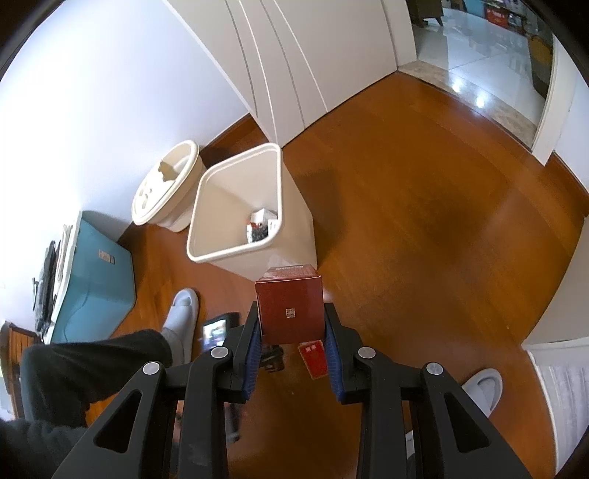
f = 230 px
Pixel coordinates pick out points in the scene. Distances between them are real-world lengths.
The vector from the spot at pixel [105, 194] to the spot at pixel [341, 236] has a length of 101.1 centimeters.
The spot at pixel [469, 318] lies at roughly 38.6 centimeters from the camera.
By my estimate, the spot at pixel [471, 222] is 45.1 centimeters from the camera.
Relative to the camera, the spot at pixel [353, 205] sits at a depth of 59.6 centimeters.
